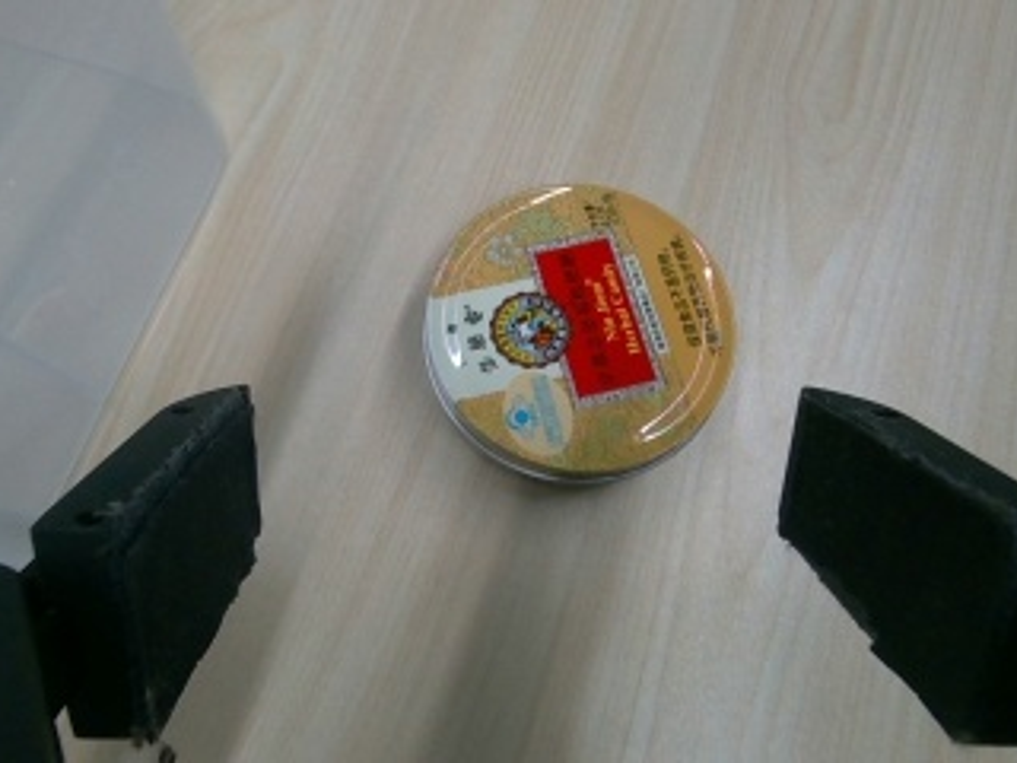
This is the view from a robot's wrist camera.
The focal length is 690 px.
Question: check: width of the small round gold tin < 17 cm? Answer yes or no.
Answer: Yes

Question: At what distance from the camera does the small round gold tin appear?
Answer: It's roughly 15.4 cm from the lens.

